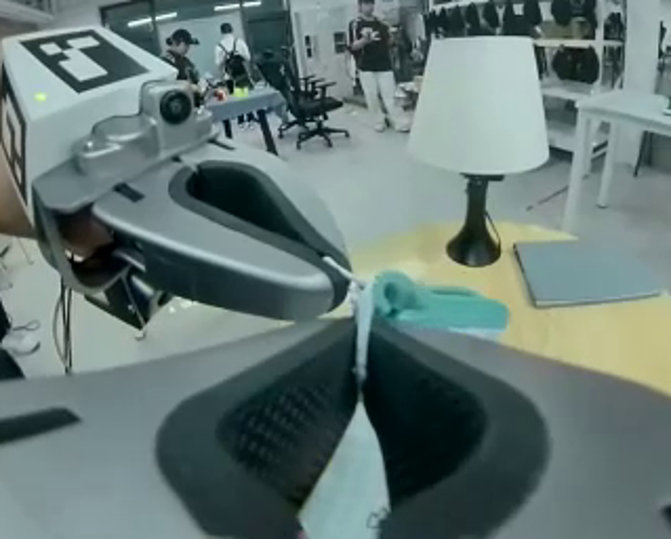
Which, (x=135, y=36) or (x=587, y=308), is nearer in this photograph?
(x=587, y=308)

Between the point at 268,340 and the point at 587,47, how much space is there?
2704mm

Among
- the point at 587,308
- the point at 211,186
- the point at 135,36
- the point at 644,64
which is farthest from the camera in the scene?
the point at 135,36

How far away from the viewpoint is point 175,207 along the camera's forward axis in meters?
0.123

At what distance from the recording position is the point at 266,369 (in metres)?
0.081

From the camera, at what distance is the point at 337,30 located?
434.9 cm

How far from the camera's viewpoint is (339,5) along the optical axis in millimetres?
4102

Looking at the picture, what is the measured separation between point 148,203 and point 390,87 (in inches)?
132.43

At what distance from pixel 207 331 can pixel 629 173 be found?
307.5 centimetres

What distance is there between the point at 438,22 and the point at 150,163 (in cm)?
366.1

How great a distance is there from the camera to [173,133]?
14.4 centimetres

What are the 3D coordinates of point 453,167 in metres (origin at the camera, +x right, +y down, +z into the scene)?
(0.152, -0.125, 0.374)

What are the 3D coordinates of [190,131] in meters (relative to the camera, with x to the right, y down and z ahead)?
(-0.080, -0.069, 0.152)

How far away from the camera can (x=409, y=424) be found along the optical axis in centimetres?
9.4

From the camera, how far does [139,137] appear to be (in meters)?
0.128

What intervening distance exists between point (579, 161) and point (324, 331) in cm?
172.8

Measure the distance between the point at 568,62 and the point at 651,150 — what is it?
113.0 cm

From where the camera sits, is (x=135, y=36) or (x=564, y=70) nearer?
(x=564, y=70)

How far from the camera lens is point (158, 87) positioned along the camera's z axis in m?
0.129

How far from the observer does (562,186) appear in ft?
6.444

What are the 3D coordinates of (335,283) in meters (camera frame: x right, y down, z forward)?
(0.000, 0.005, 0.120)

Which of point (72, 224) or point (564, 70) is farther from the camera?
point (564, 70)

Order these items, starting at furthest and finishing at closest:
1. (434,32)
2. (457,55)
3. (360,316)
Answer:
(434,32), (457,55), (360,316)
